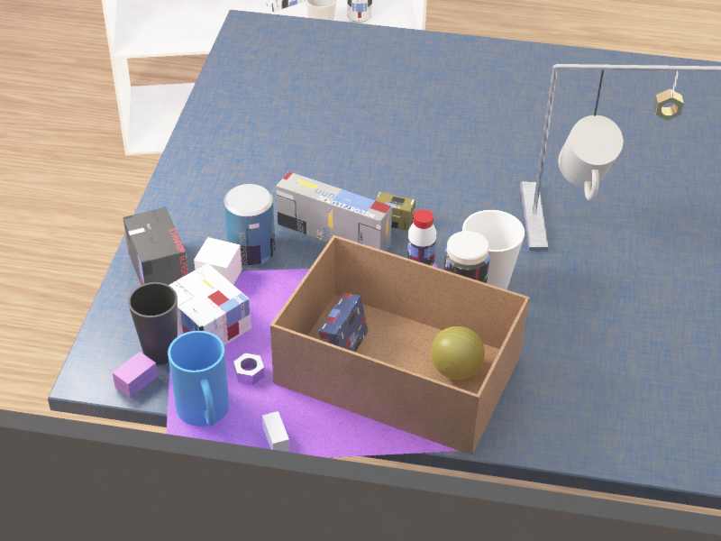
What's the depth of the block located at (x=221, y=258) in this frame? Use feet.

about 6.1 ft

Could you estimate how far the box located at (x=155, y=247) is from the camera? Use feet.

about 6.0 ft

the depth at the spot at (x=379, y=253)? Use feet.

about 5.8 ft

Along the viewing direction, how far away is the spot at (x=4, y=47)? Use feet.

about 12.2 ft

The block located at (x=221, y=258) from the nut located at (x=668, y=111), distance? Use feet.

about 2.3 ft

What's the camera's distance to the nut located at (x=668, y=111)? Use feet.

about 6.1 ft

